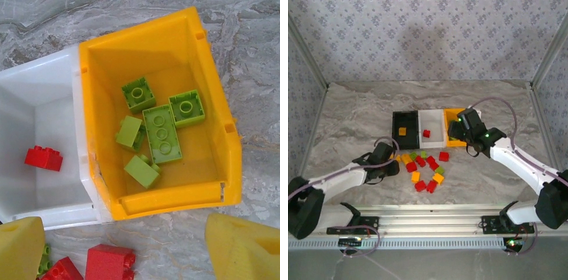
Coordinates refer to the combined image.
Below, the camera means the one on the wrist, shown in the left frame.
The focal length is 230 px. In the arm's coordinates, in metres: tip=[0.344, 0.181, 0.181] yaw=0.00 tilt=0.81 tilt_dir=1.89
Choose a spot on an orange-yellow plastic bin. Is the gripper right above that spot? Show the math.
Orange-yellow plastic bin: at (215, 116)
Going straight down, the gripper lands at: (173, 218)
Gap right in the picture ≈ 0.050 m
Gap up in the picture ≈ 0.081 m
Picture right, in the arm's axes = (cos(yaw), sin(yaw)) = (cos(0.00), sin(0.00)) = (1.000, 0.000)
Picture up, in the arm's axes = (-sin(yaw), cos(yaw)) = (0.000, 1.000)
Move = gap right · picture right + gap up · picture up = 0.050 · (1.000, 0.000) + 0.081 · (0.000, 1.000) = (0.050, 0.081) m
Target = tip + move = (0.344, 0.181) + (0.050, 0.081) = (0.394, 0.262) m
Distance to move = √(0.050² + 0.081²) = 0.095 m
Lined up (within 0.02 m)? 0.095 ≥ 0.02, so no
